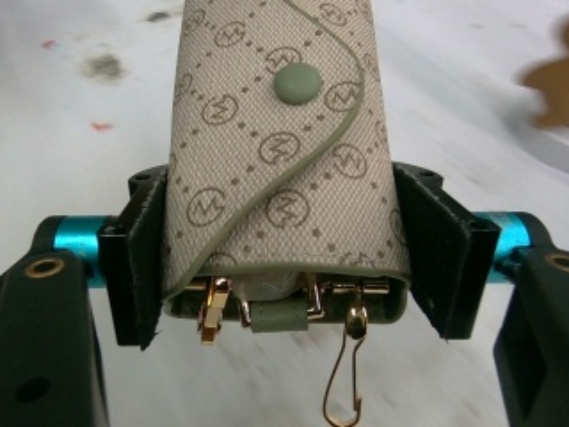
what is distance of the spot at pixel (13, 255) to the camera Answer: 16.7 cm
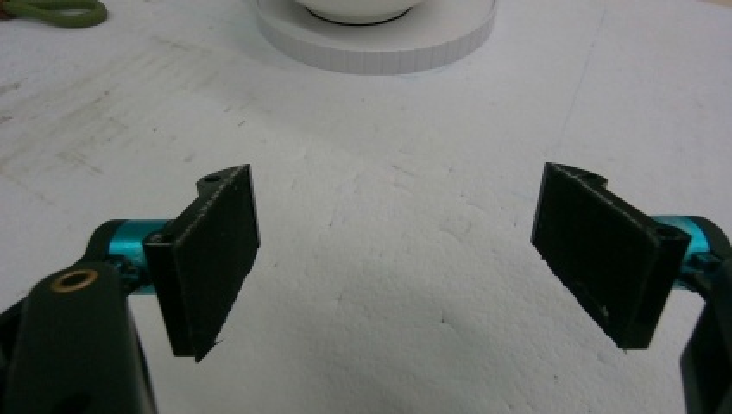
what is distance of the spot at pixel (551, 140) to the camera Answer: 18.6 cm
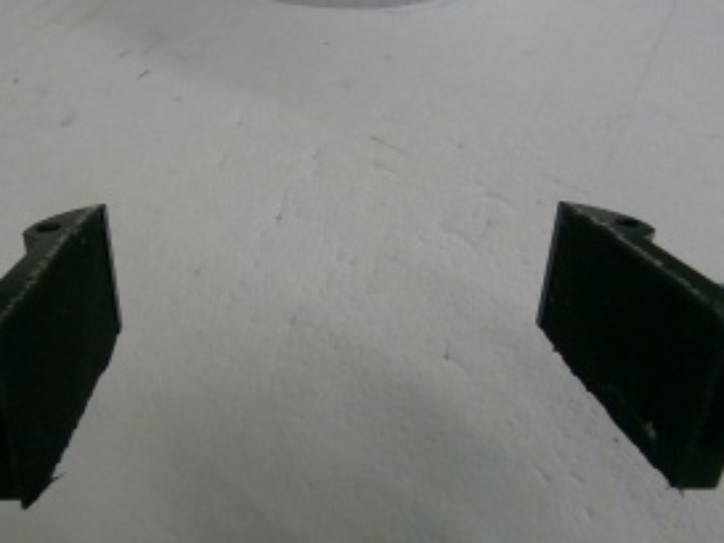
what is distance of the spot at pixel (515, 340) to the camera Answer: 14.4 cm
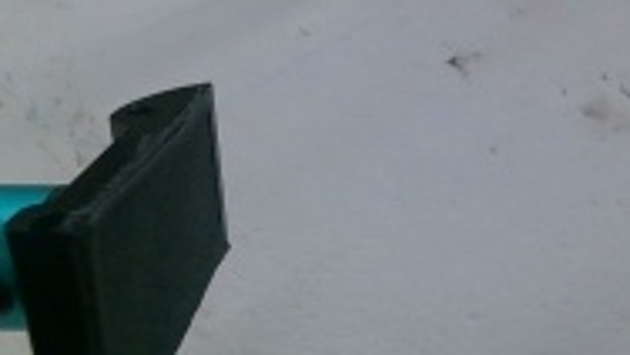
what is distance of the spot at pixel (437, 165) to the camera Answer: 21.8 cm
